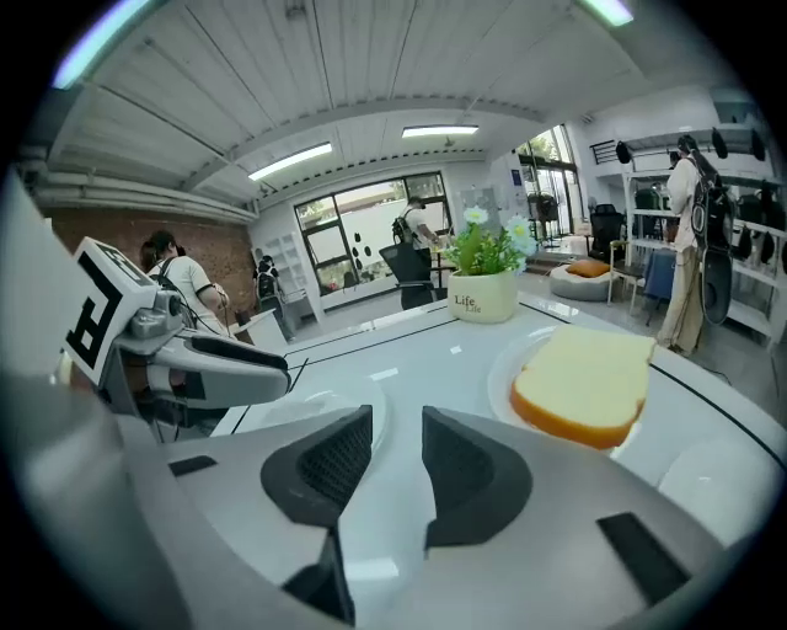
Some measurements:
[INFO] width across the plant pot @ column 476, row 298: 72 mm.
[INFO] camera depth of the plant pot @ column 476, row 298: 277 mm.
